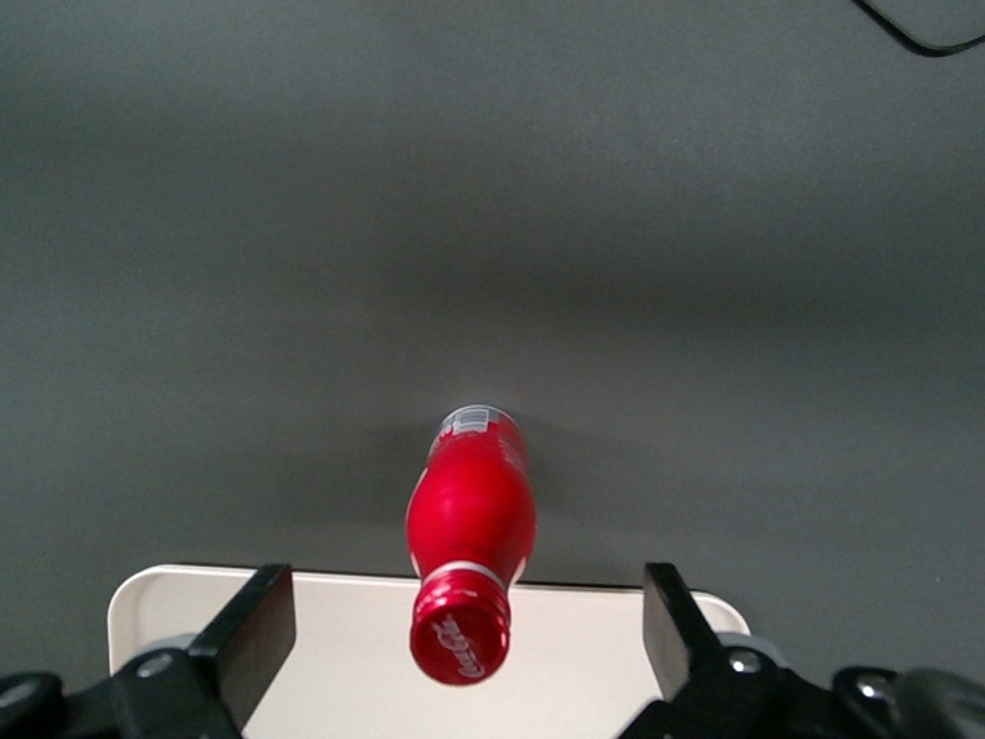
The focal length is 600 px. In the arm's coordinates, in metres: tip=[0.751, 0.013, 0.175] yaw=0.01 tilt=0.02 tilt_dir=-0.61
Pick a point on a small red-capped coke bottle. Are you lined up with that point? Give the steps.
Small red-capped coke bottle: at (470, 511)
Where the gripper would land: (469, 507)
Offset right in the image ≈ 0.000 m
Offset up in the image ≈ -0.002 m
Image right, in the arm's axes = (cos(yaw), sin(yaw)) = (cos(0.01), sin(0.01)) = (1.000, 0.010)
Image up, in the arm's axes = (-sin(yaw), cos(yaw)) = (-0.010, 1.000)
Move = offset right · image right + offset up · image up = 0.000 · (1.000, 0.010) + (-0.002) · (-0.010, 1.000) = (0.000, -0.002) m
Goal = tip + move = (0.751, 0.013) + (0.000, -0.002) = (0.751, 0.011) m
Length of the move = √(0.000² + (-0.002)²) = 0.002 m
Lined up (within 0.02 m)? 0.002 < 0.02, so yes
